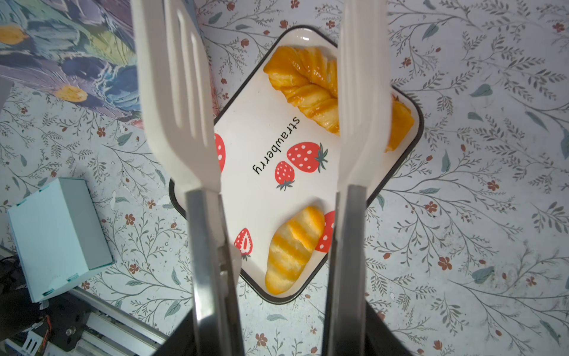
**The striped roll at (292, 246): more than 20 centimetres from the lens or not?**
Yes.

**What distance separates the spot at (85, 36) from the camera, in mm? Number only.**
160

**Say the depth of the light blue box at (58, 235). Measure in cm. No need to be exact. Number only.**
31

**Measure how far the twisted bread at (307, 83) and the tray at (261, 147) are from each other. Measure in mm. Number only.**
116

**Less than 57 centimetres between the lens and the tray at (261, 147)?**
Yes.

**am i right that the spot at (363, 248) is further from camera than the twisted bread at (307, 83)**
No.

